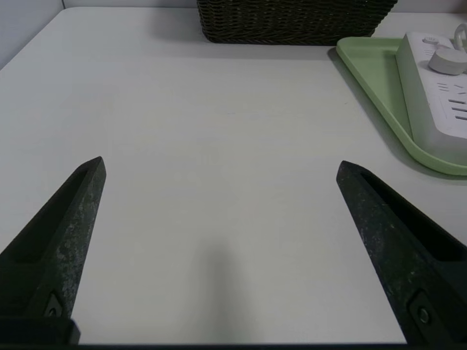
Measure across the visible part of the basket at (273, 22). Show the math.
Real size ≈ 23.5 cm
Edges: (201, 22), (379, 22)
Apparent size = 379 − 201 = 178 px
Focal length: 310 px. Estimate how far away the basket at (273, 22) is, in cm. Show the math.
Distance = focal length × real size / apparent size = 310 × 23.5 / 178 = 40.9 cm
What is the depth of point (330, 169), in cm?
25.7
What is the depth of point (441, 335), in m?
0.07
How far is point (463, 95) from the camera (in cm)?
27.9
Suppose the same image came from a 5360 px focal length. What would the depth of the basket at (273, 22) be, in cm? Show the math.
Distance = focal length × real size / apparent size = 5360 × 23.5 / 178 = 707.6 cm
